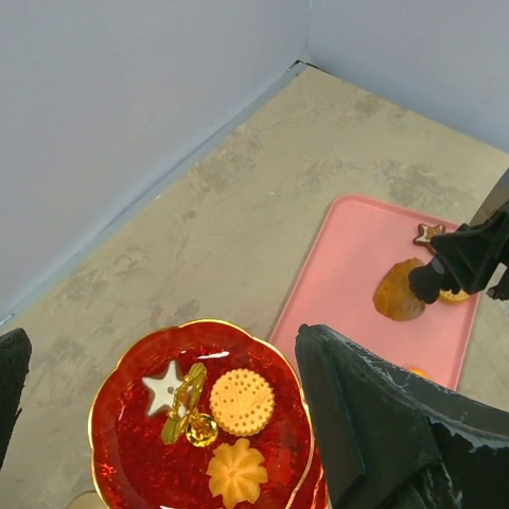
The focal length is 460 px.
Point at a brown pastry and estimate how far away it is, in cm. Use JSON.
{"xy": [398, 304], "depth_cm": 58.7}
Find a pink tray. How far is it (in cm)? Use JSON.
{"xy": [370, 228], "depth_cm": 66.5}
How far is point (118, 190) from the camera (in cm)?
73.0
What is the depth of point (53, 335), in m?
0.65
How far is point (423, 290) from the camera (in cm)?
52.6
